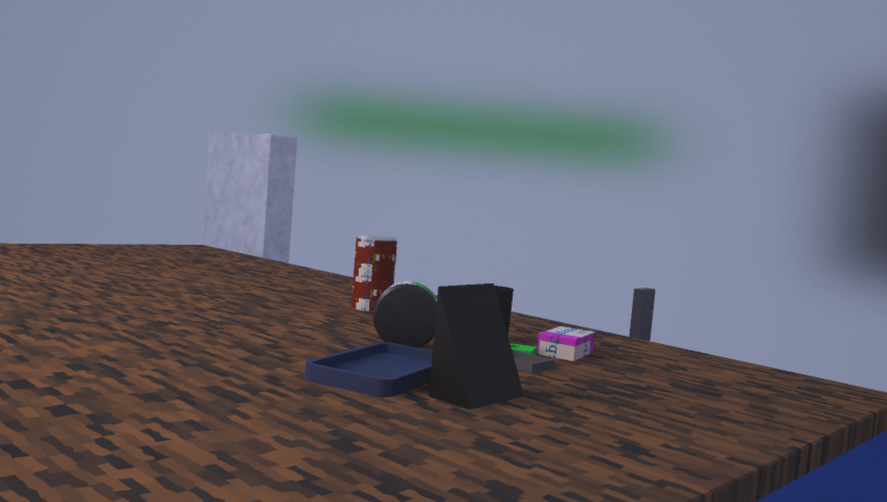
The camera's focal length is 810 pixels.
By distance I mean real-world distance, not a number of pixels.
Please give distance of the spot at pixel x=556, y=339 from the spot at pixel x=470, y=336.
~10.7 inches
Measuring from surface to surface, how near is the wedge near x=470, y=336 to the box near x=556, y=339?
~8.0 inches
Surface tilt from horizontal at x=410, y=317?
~90 deg
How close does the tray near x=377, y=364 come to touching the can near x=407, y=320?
~1.7 inches
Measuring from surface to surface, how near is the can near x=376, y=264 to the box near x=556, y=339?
~11.6 inches
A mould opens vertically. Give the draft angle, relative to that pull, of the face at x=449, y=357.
~0 deg
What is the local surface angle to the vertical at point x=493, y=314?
~25 deg
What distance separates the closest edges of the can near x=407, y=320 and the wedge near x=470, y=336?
~6.0 inches
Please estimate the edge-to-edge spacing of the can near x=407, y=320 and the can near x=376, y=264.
~8.8 inches
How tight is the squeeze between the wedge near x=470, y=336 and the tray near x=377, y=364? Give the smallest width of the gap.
~1.0 inches
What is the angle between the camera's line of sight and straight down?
~85 deg
